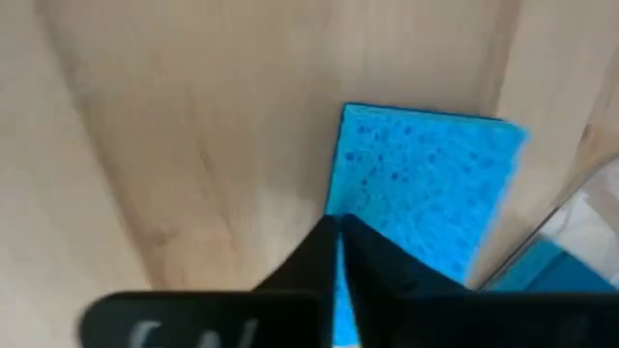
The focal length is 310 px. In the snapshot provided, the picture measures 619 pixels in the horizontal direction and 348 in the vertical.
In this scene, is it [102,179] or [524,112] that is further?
[524,112]

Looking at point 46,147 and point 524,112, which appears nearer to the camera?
point 46,147

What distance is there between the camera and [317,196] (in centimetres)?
11.7

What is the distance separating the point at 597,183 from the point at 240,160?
0.163 m

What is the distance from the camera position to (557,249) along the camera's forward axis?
0.146 m

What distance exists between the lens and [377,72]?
0.101 metres

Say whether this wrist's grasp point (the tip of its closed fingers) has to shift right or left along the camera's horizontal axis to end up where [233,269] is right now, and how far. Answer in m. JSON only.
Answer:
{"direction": "left", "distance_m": 0.041}

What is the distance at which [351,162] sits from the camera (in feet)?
0.353

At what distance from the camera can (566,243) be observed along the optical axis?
160 millimetres

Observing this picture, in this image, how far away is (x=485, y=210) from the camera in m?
0.127

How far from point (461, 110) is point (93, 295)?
0.500ft

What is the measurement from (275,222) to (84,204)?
0.205 feet

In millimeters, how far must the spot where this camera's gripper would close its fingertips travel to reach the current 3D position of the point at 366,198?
15

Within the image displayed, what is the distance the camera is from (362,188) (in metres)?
0.112

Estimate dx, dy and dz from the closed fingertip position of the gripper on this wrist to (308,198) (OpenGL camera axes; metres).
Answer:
(-0.012, 0.011, -0.007)

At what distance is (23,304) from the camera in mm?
111

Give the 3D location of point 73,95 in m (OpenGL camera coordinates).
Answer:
(-0.066, 0.023, -0.085)

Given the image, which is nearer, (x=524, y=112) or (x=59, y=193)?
(x=59, y=193)

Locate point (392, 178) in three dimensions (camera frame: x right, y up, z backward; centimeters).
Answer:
(2.9, 0.0, -11.2)

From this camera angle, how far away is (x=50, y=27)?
3.07 inches

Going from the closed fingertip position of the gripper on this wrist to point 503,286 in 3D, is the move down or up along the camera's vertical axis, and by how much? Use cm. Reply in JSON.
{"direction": "down", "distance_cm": 3.6}

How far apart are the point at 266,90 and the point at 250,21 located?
0.063 ft

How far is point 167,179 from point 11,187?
44 mm

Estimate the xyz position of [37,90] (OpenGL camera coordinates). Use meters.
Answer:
(-0.074, 0.023, -0.083)

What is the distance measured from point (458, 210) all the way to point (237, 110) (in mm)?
92
